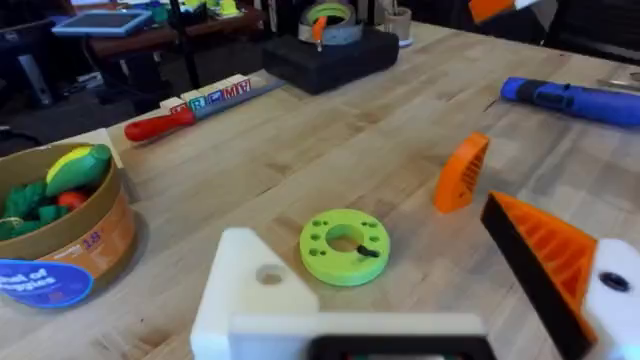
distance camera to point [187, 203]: 17 inches.
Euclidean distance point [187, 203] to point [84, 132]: 89 inches.
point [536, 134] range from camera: 21 inches.
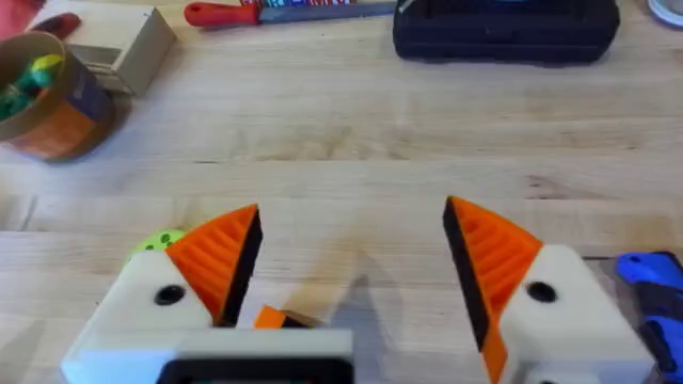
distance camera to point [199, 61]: 21 inches.
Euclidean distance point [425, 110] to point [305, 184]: 6 inches.
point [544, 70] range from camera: 18 inches.
